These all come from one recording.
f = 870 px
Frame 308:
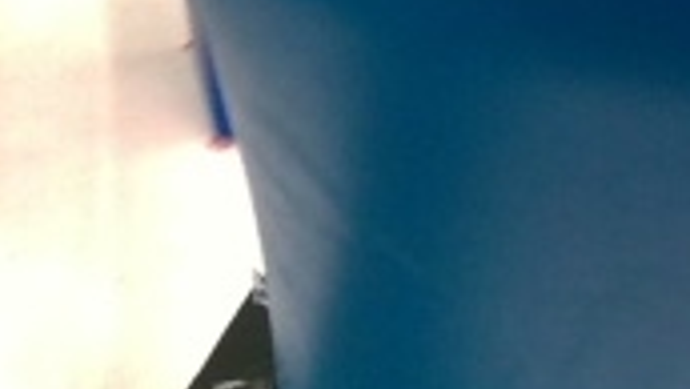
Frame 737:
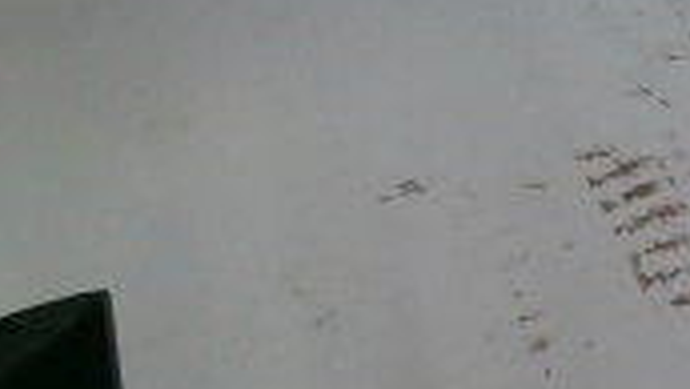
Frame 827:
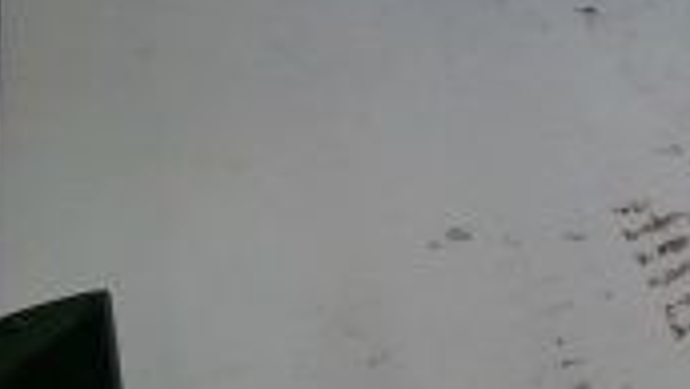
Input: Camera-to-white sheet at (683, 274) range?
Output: It's about 30.1 centimeters away.
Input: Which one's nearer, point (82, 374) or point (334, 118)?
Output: Going with point (82, 374).
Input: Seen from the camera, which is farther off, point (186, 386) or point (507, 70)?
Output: Point (507, 70), by depth.
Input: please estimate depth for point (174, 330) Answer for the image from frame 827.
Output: About 30.2 centimeters.
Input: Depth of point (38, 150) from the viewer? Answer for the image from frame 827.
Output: 36.1 centimeters.
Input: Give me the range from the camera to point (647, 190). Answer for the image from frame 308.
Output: It's roughly 4.7 centimeters from the lens.
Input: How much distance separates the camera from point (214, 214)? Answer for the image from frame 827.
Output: I'd estimate 33.4 centimeters.
